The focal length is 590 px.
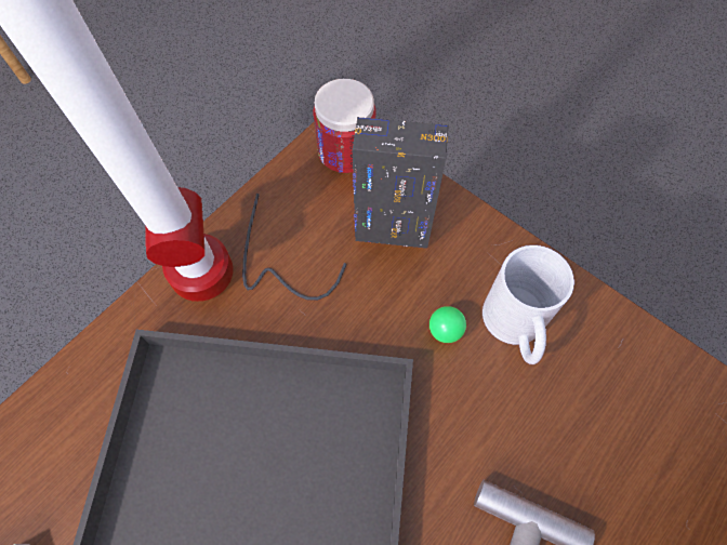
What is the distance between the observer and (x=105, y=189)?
58.57 inches

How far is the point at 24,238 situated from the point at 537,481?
1.33 m

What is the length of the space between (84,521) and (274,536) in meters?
0.17

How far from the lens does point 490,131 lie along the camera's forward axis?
1.56 meters

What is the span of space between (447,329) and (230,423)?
247 millimetres

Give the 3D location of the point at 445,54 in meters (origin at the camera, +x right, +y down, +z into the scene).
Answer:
(0.233, -0.620, 1.677)

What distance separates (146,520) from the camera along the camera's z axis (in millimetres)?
577

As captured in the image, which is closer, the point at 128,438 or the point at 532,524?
the point at 532,524

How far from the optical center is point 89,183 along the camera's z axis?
4.908 ft

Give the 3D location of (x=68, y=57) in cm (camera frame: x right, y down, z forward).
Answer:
(-18.1, -13.2, 36.4)

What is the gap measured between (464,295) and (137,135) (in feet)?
1.28

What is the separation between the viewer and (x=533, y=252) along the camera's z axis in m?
0.60

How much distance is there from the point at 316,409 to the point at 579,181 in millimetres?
1123

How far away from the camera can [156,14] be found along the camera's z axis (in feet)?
5.72

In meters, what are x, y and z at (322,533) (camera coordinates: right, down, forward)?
(-0.039, 0.253, 0.571)

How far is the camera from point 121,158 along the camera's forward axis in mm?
453

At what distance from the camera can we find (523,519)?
21.88 inches

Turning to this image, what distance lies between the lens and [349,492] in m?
0.59

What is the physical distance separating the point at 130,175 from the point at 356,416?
325mm
